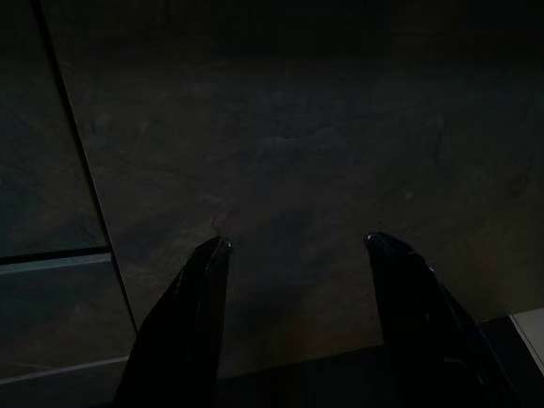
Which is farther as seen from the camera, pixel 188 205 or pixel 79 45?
pixel 188 205

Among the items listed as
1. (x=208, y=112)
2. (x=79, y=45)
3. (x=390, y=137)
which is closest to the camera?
(x=79, y=45)

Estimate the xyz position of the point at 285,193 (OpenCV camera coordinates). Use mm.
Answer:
(8, -6, 226)

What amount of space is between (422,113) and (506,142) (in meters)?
0.07

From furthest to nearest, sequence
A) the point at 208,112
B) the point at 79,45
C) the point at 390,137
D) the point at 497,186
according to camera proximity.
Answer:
the point at 497,186
the point at 390,137
the point at 208,112
the point at 79,45

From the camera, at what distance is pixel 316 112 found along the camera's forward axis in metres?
0.19

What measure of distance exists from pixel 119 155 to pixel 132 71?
0.04 m

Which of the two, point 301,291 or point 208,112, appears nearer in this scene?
point 208,112

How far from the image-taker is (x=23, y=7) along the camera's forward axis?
0.13 meters

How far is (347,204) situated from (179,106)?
12.7 cm

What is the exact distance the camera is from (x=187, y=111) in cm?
16.9

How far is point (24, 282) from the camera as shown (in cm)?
23.7

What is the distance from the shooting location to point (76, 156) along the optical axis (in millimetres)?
176

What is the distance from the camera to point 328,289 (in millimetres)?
322

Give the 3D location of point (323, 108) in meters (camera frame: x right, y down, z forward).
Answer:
(0.025, -0.046, 0.187)

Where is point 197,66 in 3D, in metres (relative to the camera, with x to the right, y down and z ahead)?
(-0.030, -0.056, 0.154)

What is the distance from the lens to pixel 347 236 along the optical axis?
0.27 metres

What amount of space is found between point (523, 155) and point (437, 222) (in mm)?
72

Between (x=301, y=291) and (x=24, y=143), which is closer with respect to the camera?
(x=24, y=143)

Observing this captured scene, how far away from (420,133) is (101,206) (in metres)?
0.18

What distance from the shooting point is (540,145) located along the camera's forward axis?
0.25m

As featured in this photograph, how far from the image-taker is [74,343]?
304 mm
